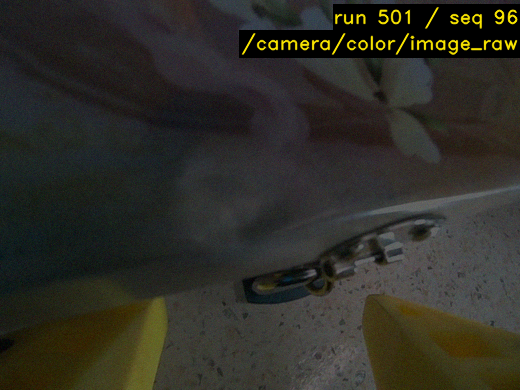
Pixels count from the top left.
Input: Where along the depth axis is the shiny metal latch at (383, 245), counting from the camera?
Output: Roughly 1.8 in.
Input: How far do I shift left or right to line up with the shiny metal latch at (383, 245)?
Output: Right: 0.7 in.
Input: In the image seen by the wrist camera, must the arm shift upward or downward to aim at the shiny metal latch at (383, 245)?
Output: Up.
